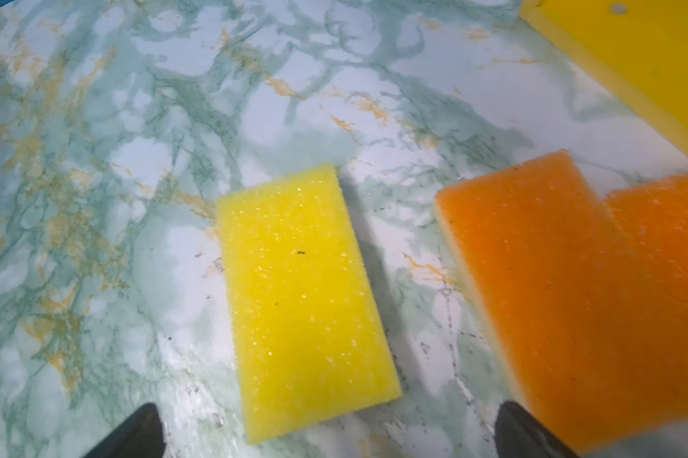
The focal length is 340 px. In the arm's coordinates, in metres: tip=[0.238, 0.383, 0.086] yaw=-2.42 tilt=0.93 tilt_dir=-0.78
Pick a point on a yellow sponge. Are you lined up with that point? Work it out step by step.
Yellow sponge: pixel (312, 351)
Spot straight below the gripper: (330, 420)
Gap right in the picture ≈ -0.008 m
Gap up in the picture ≈ 0.027 m
Picture right, in the arm's axes = (cos(yaw), sin(yaw)) = (cos(-2.42), sin(-2.42)) = (-0.751, -0.661)
Picture up, in the arm's axes = (-sin(yaw), cos(yaw)) = (0.661, -0.751)
Move = gap right × picture right + gap up × picture up = -0.008 × (-0.751, -0.661) + 0.027 × (0.661, -0.751) = (0.024, -0.015) m
New position = tip + move = (0.238, 0.383) + (0.024, -0.015) = (0.262, 0.368) m
Length of the move = √(0.024² + (-0.015)²) = 0.028 m
Lined up (within 0.02 m)? 0.028 ≥ 0.02, so no
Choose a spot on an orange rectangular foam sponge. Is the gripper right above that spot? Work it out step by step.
Orange rectangular foam sponge: pixel (585, 332)
Spot straight below the gripper: (330, 420)
Gap right in the picture ≈ 0.111 m
Gap up in the picture ≈ 0.033 m
Picture right, in the arm's axes = (cos(yaw), sin(yaw)) = (cos(-2.42), sin(-2.42)) = (-0.751, -0.661)
Picture up, in the arm's axes = (-sin(yaw), cos(yaw)) = (0.661, -0.751)
Move = gap right × picture right + gap up × picture up = 0.111 × (-0.751, -0.661) + 0.033 × (0.661, -0.751) = (-0.062, -0.098) m
New position = tip + move = (0.238, 0.383) + (-0.062, -0.098) = (0.176, 0.285) m
Length of the move = √((-0.062)² + (-0.098)²) = 0.116 m
Lined up (within 0.02 m)? 0.116 ≥ 0.02, so no
